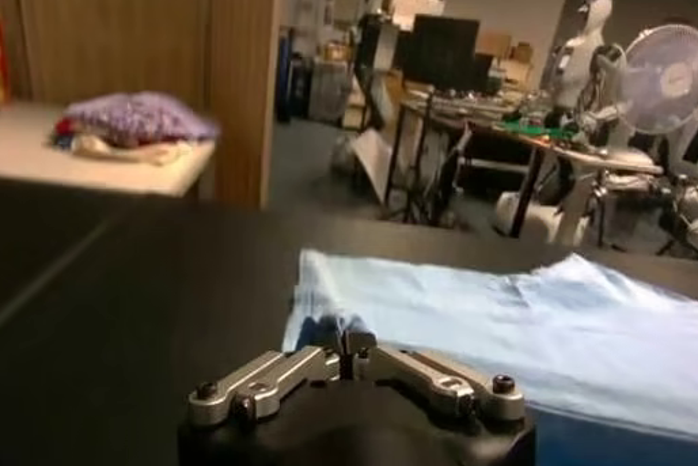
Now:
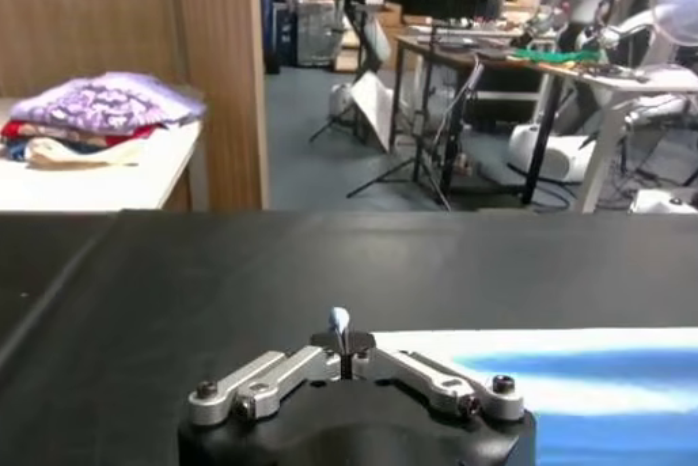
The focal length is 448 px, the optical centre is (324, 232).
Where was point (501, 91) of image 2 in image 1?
[494, 161]
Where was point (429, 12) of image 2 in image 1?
[428, 81]
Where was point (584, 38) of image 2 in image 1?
[565, 120]
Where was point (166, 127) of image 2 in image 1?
[187, 140]
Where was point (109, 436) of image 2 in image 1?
[135, 314]
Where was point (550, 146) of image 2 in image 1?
[531, 212]
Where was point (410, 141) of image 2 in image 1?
[402, 194]
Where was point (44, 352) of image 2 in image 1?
[89, 267]
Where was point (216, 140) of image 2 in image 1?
[225, 163]
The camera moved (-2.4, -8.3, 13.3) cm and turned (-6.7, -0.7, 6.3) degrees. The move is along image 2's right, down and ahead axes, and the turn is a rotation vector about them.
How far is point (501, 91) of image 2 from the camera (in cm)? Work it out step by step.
Same point in image 1: (494, 161)
Lens distortion: small
With the camera's turn undone = (494, 161) rotated by (6.7, 0.7, -6.3) degrees = (493, 86)
Shift in x = 493 - 501 = -8 px, too small to triangulate
Estimated depth ≈ 368.6 cm
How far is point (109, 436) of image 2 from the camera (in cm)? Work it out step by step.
Same point in image 1: (135, 314)
Lens distortion: small
With the camera's turn undone = (135, 314) rotated by (6.7, 0.7, -6.3) degrees = (152, 280)
Shift in y = 280 - 436 = -156 px
Pixels from centre = 280 - 232 = 48 px
Depth = (focal length * move down - pixels from centre * move ahead) / shift = (448 * (-8.3) - 48 * 13.3) / (-156) = (-3718.4 - 638.4) / (-156) = -4356.8 / (-156) = 27.9 cm
